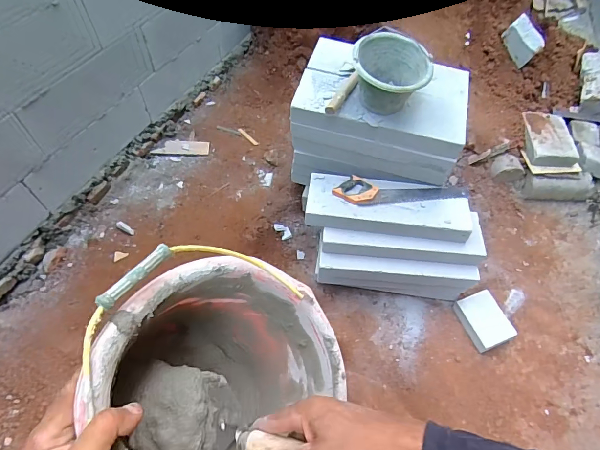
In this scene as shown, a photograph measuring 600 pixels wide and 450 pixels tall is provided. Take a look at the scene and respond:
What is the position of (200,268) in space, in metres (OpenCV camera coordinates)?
(-0.107, 0.047, 0.407)

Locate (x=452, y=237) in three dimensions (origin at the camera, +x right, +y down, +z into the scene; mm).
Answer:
(551, 46, 1299)

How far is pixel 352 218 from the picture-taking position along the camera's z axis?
1.333 metres

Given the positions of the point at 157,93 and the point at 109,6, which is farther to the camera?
the point at 157,93

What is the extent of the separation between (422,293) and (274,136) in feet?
3.501

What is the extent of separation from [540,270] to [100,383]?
1761mm

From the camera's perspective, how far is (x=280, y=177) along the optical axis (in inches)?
69.72

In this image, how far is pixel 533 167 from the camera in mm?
1714

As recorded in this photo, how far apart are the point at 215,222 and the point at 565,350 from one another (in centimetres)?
151.5

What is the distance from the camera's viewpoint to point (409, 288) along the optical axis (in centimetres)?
153.7

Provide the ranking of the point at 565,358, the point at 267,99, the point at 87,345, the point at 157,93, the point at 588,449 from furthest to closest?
the point at 267,99 > the point at 157,93 > the point at 565,358 > the point at 588,449 > the point at 87,345

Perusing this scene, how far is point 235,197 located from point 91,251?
60.9cm

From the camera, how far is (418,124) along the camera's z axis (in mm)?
1205

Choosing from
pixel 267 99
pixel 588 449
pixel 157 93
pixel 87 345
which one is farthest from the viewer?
pixel 267 99

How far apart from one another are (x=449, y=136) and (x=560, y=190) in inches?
36.52

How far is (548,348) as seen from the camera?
1.394 m

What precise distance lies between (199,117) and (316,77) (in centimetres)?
85.1

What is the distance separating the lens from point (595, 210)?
1.667 metres

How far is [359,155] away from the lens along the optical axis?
1377 mm

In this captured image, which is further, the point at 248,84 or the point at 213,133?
the point at 248,84

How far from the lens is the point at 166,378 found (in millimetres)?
418

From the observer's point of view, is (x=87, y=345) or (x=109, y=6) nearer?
(x=87, y=345)

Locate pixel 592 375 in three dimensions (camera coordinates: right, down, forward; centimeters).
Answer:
(111.1, 56.9, 133.3)
